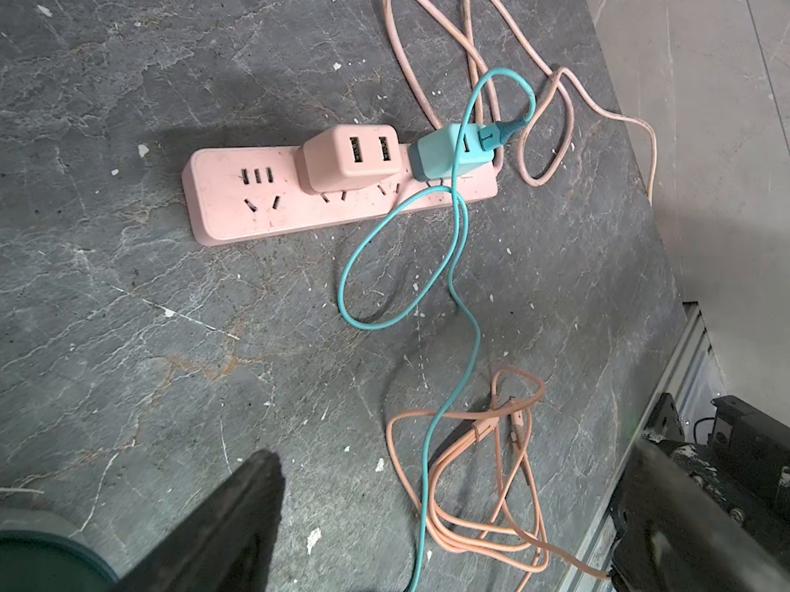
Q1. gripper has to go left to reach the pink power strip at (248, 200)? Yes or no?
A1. yes

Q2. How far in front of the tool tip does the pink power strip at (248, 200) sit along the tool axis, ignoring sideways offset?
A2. approx. 14.2 centimetres

